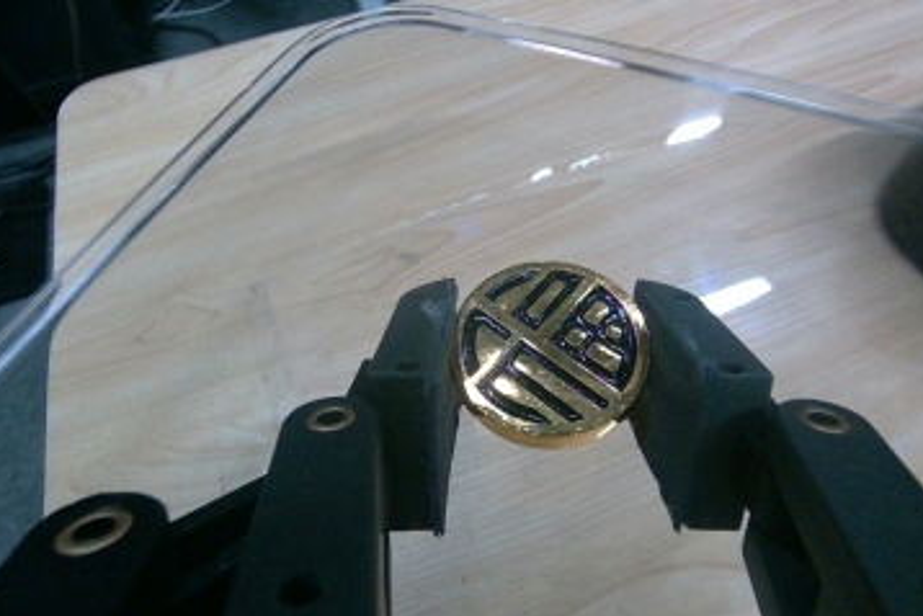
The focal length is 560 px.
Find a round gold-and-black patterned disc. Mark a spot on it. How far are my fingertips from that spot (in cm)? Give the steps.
Where the fingertips would meet: at (540, 346), depth ≈ 11.4 cm
Round gold-and-black patterned disc: at (550, 362), depth ≈ 9.1 cm
Forward = object depth − fingertip depth = 9.1 − 11.4 = -2.3 cm
Right of the fingertips ≈ 0.0 cm
Down from the fingertips ≈ 0.1 cm
Straight-line distance = √(forward² + right² + down²) = √((-2.3)² + 0.0² + 0.1²) = 2.3 cm
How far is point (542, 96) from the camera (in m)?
0.291
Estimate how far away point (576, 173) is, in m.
0.258
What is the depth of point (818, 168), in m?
0.253
